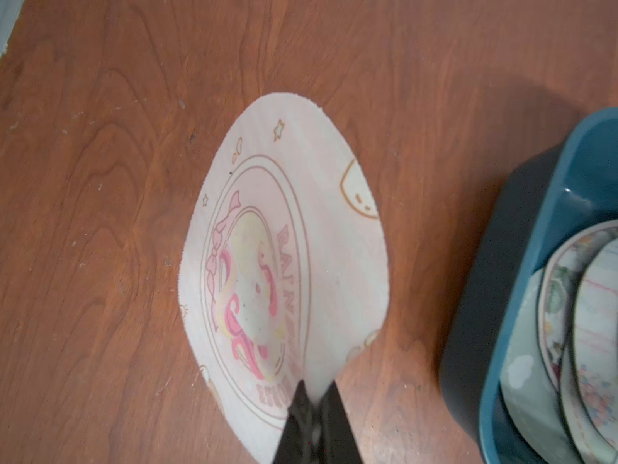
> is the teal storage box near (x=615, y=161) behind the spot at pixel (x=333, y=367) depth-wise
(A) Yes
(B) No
(A) Yes
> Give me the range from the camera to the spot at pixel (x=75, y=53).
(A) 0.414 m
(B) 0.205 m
(B) 0.205 m
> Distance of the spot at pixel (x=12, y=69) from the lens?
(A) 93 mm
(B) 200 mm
(B) 200 mm
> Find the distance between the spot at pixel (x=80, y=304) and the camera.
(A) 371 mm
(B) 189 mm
(B) 189 mm
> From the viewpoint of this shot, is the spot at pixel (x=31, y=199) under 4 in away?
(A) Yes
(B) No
(B) No
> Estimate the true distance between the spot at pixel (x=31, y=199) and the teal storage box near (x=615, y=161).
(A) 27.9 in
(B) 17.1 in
(B) 17.1 in
